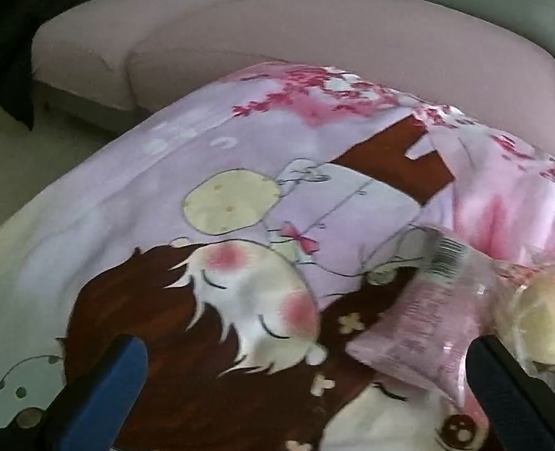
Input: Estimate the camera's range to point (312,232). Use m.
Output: It's roughly 0.234 metres from the lens.
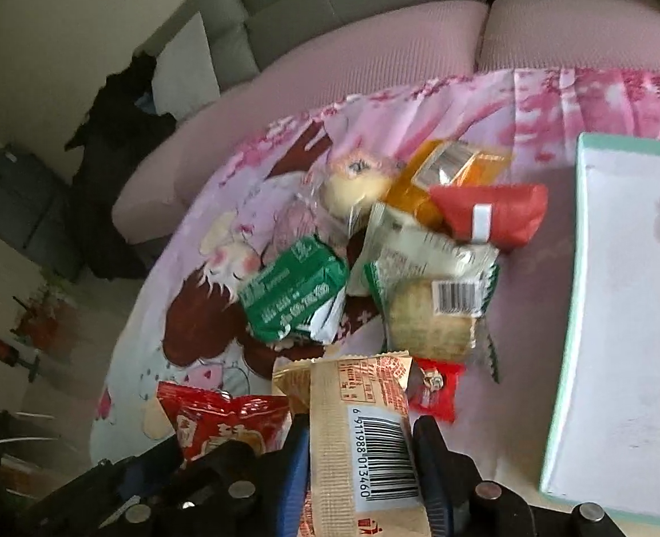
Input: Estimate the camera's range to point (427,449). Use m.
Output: It's roughly 0.088 metres from the lens.
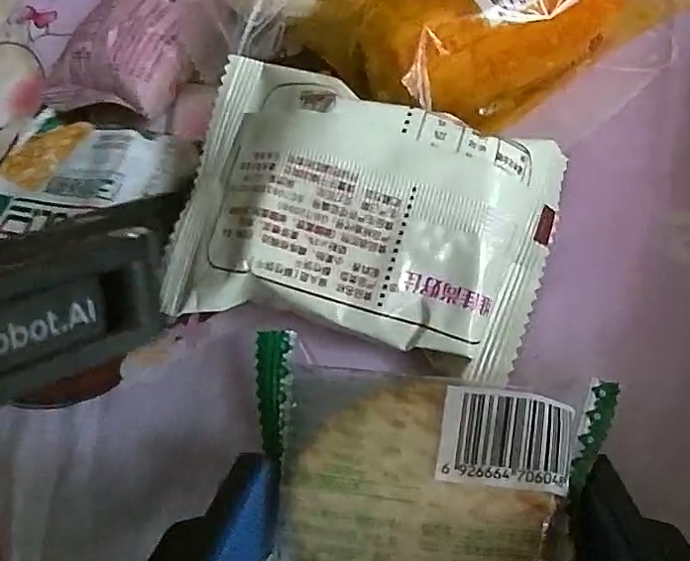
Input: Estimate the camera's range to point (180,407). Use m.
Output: It's roughly 0.147 metres from the lens.
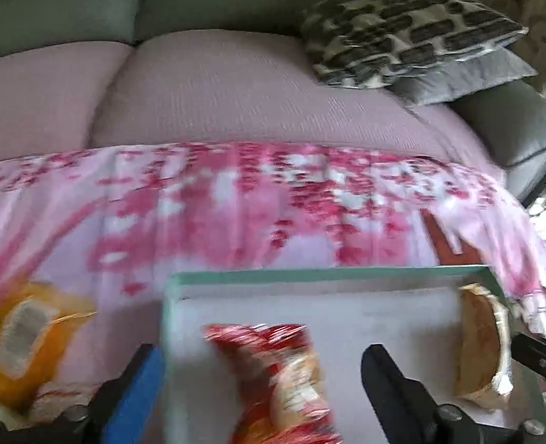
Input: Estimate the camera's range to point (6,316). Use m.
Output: It's roughly 0.131 metres from the lens.
